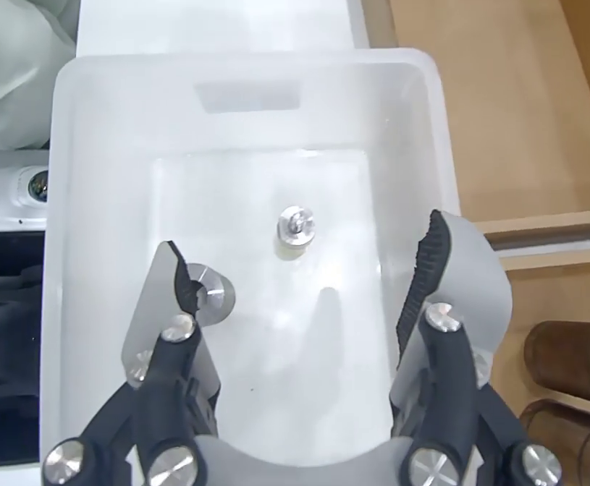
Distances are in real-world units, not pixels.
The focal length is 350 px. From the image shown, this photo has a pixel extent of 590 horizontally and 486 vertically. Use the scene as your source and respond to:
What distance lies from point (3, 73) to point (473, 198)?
501mm

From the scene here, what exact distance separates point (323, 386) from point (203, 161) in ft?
0.617

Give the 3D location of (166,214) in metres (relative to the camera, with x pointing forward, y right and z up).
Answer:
(0.262, -0.096, 0.021)

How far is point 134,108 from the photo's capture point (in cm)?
21.8

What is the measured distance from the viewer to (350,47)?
0.290 m

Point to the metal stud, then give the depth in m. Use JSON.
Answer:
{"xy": [298, 229], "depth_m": 0.213}

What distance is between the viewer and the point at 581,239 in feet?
0.822

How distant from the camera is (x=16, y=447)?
1.610ft

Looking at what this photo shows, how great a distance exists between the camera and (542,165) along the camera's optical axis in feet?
0.889

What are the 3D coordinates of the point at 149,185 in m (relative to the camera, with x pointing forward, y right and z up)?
(0.265, -0.109, 0.043)

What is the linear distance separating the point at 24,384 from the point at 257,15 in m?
0.624

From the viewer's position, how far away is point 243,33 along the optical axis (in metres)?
0.291

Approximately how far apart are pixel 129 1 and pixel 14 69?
193 millimetres

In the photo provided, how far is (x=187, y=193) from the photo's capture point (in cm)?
26.6

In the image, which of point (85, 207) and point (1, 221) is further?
point (1, 221)

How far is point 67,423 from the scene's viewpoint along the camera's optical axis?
0.553 ft

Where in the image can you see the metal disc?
(213, 299)

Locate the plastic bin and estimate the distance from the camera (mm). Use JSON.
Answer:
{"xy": [245, 62], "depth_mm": 183}

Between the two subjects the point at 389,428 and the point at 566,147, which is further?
the point at 566,147

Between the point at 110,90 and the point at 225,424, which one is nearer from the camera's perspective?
the point at 110,90
